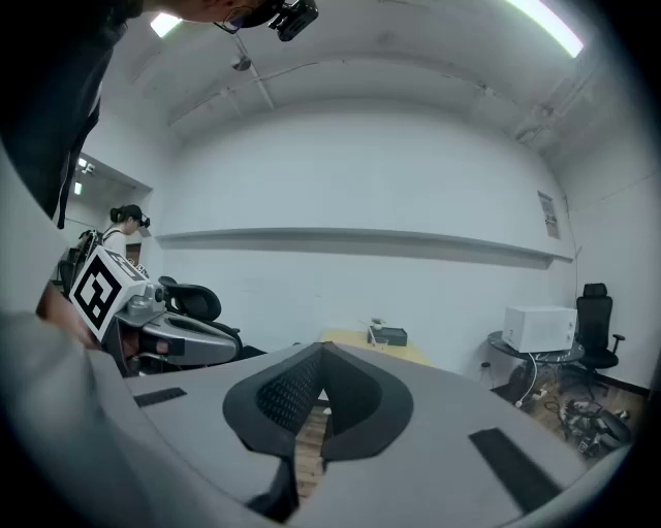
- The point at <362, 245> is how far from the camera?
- It's 1.195 metres away.
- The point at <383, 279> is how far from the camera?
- It's 1.142 metres away.
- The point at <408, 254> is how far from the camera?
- It's 1.141 metres away.
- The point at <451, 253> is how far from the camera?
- It's 1.091 metres away.
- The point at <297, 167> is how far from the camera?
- It's 1.164 metres away.
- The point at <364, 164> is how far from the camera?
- It's 1.099 metres away.
